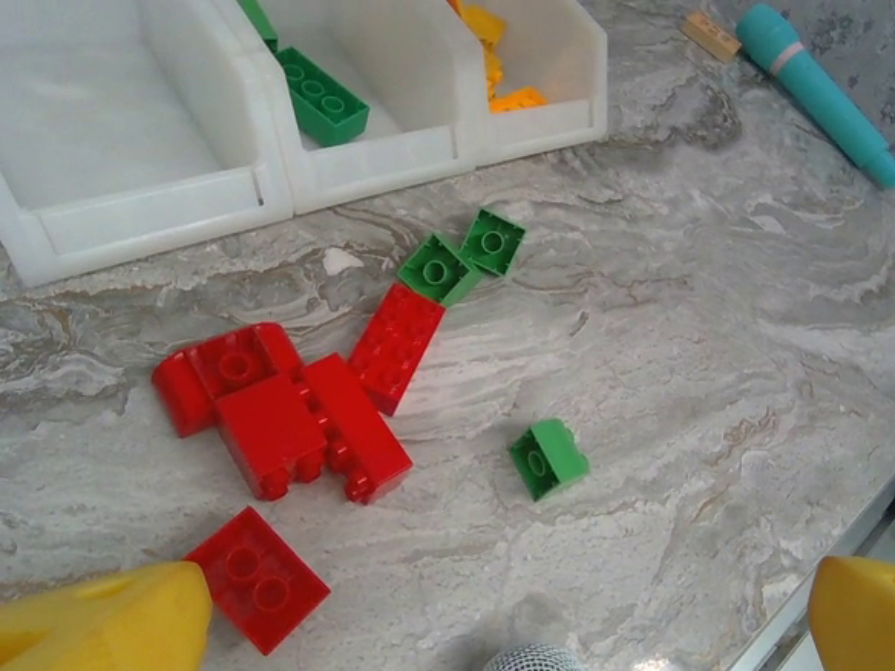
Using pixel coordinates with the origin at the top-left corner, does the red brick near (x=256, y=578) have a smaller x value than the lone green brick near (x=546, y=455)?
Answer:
yes
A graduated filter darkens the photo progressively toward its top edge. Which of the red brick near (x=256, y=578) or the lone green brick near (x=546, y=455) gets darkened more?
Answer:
the lone green brick
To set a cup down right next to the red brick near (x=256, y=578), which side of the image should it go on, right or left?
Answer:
left
